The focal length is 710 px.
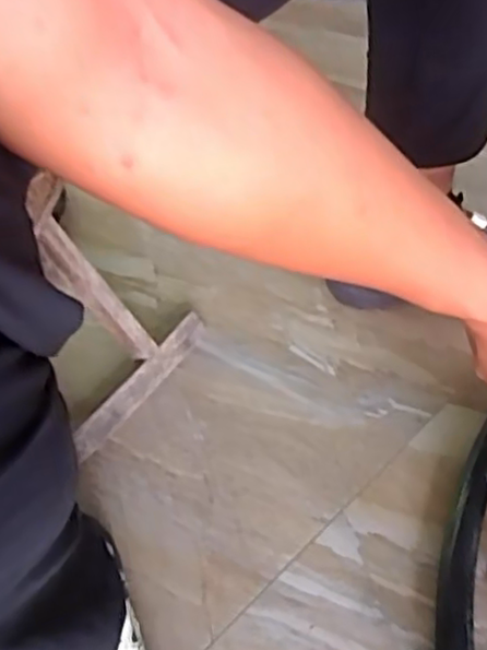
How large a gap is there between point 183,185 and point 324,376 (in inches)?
18.45

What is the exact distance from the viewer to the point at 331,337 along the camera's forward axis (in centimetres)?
76.7

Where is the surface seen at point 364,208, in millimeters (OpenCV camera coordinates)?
(56, -52, 325)

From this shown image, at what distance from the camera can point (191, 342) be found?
30.43 inches

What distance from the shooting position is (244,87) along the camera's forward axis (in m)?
0.288

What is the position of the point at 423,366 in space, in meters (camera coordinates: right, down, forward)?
(0.188, 0.044, 0.719)

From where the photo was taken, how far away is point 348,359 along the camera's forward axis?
740mm

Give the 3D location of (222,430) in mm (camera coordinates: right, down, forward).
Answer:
(-19, 106, 698)

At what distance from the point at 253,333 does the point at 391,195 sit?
1.500ft

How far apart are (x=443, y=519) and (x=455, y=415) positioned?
118 mm

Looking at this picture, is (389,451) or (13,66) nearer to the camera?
(13,66)

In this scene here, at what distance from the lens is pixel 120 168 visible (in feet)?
0.904

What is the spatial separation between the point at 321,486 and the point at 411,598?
13.0cm

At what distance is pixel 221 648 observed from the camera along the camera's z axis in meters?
0.543

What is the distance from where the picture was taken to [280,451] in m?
0.662

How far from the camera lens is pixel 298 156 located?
0.975 feet

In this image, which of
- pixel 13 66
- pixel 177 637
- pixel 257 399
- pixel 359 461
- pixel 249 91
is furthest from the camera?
pixel 257 399

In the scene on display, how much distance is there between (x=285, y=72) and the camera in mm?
304

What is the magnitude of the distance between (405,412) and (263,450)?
145 mm

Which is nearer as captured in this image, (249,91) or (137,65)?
(137,65)

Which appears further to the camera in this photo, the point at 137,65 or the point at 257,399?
the point at 257,399

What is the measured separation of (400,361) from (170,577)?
1.037 feet

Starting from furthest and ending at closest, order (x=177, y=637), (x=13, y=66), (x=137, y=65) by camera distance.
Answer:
(x=177, y=637) > (x=137, y=65) > (x=13, y=66)
